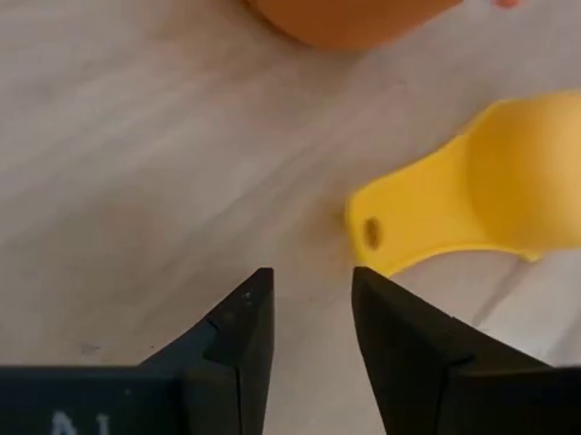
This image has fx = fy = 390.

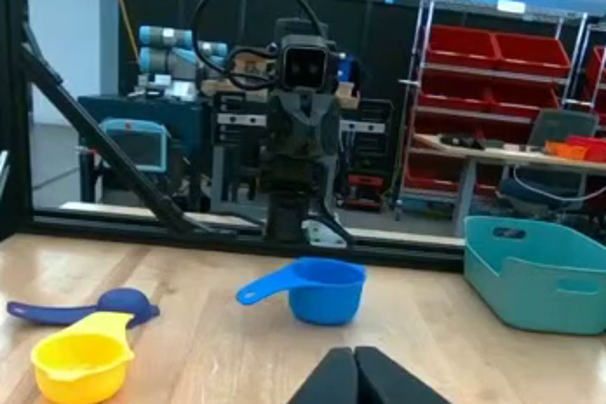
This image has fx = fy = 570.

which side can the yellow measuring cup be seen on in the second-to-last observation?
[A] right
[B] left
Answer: A
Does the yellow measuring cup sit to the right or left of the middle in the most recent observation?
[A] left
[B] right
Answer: A
